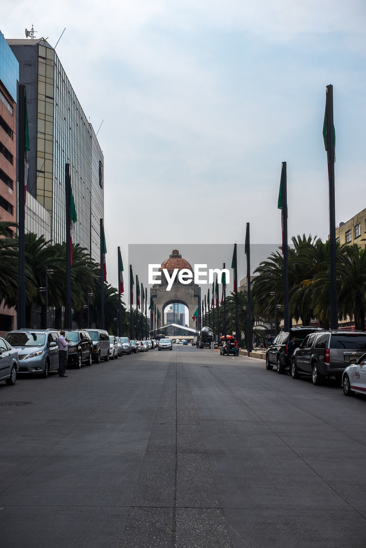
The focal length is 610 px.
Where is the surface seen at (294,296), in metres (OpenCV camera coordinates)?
(7.44, 1.47, 40.81)

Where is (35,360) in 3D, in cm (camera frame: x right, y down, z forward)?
(-517, 303, 2150)

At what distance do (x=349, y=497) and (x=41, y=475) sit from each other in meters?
3.32

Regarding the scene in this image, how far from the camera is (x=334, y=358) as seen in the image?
736 inches

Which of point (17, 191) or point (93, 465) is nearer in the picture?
point (93, 465)

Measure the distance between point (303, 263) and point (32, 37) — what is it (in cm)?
5508

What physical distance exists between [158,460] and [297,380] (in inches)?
617

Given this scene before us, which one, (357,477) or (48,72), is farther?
(48,72)

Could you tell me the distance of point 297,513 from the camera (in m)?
5.43

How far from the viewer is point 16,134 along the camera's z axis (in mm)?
63344

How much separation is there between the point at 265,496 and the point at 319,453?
8.30 ft

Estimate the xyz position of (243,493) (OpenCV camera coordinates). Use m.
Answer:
(0.60, 2.19, 6.10)

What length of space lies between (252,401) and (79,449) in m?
6.96

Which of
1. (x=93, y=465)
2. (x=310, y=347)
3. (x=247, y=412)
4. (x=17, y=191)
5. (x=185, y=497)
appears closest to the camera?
(x=185, y=497)

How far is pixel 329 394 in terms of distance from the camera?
1703 cm

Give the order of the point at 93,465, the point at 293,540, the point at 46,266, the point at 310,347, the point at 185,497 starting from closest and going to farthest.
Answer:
the point at 293,540
the point at 185,497
the point at 93,465
the point at 310,347
the point at 46,266

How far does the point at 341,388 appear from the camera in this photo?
18.8m

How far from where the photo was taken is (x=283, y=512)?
5.46 metres

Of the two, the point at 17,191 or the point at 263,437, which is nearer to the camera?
the point at 263,437

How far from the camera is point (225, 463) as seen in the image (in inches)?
297

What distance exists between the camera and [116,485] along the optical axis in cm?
639

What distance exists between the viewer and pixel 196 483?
6.49 metres

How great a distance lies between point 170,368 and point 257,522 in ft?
83.2
